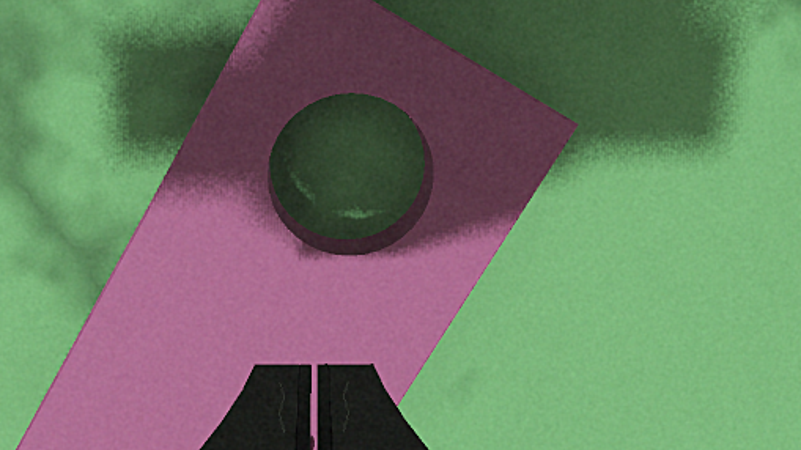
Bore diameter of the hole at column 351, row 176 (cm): 3
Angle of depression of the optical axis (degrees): 72
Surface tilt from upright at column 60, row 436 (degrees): 90
